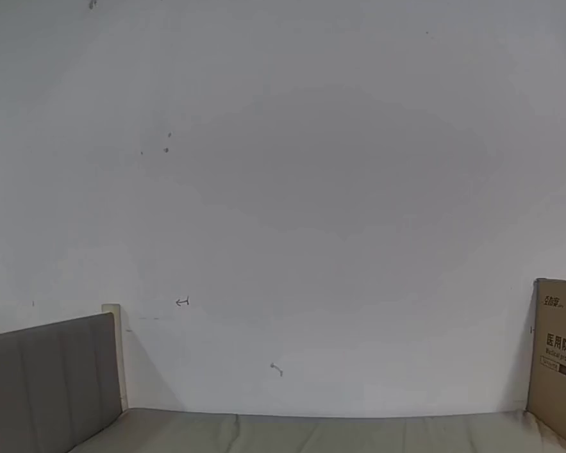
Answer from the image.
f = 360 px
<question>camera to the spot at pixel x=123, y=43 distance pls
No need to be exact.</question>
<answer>about 1410 mm</answer>
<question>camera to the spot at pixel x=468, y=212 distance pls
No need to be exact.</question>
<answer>about 1151 mm</answer>
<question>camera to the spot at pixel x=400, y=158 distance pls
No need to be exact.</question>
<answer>about 1205 mm</answer>
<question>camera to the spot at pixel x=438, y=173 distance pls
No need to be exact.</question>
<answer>about 1182 mm</answer>
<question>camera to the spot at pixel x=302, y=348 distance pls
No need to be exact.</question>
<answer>about 1156 mm</answer>
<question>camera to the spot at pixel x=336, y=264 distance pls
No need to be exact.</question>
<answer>about 1182 mm</answer>
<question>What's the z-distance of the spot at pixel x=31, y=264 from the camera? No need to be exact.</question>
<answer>about 1333 mm</answer>
